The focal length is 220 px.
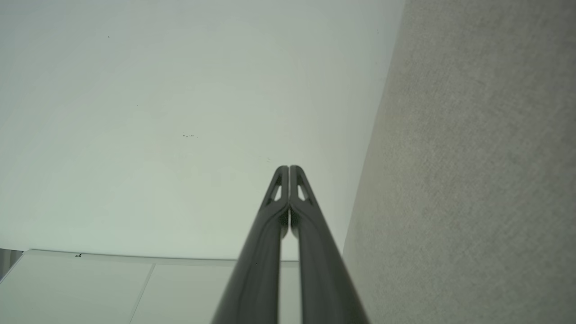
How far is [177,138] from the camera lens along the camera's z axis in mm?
528

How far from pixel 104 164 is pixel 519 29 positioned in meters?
0.771

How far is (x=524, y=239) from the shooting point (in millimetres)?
130

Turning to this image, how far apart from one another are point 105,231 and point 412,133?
888mm

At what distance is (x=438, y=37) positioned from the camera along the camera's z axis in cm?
20.7

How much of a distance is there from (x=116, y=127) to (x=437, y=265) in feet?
2.175

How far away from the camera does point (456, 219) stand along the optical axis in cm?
18.5

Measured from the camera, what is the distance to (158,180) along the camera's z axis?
1.930 feet

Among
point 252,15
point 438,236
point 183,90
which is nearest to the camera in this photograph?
point 438,236

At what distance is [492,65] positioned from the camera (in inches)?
5.90

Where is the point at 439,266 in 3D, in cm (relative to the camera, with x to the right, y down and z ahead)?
(14.7, 10.2, 20.4)

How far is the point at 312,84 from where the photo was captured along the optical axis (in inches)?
18.13

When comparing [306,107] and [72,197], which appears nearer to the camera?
[306,107]

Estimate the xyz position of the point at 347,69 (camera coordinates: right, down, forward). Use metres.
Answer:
(0.127, -0.190, 0.456)

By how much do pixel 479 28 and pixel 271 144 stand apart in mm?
419

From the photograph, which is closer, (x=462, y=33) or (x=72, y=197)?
(x=462, y=33)

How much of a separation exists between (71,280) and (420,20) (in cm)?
110.7

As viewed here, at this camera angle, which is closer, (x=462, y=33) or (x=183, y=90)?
(x=462, y=33)

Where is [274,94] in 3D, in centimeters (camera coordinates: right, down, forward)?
(-2.5, -14.0, 46.8)

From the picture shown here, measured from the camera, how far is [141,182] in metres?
0.593

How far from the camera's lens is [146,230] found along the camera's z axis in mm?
690

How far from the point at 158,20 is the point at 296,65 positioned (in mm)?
279

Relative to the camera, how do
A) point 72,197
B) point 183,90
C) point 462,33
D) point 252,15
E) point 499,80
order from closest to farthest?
point 499,80, point 462,33, point 252,15, point 183,90, point 72,197
